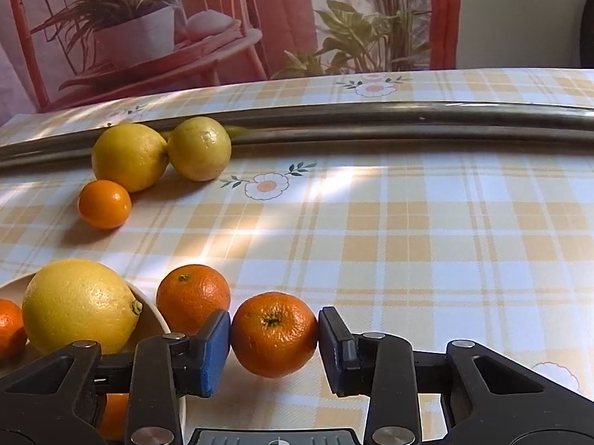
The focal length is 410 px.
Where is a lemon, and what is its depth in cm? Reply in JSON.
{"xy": [74, 299], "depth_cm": 16.8}
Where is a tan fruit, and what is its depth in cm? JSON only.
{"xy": [199, 146], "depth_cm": 27.8}
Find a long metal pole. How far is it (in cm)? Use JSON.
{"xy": [334, 121], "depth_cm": 29.3}
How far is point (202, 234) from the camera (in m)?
0.26
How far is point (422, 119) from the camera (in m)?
0.27
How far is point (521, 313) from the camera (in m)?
0.17
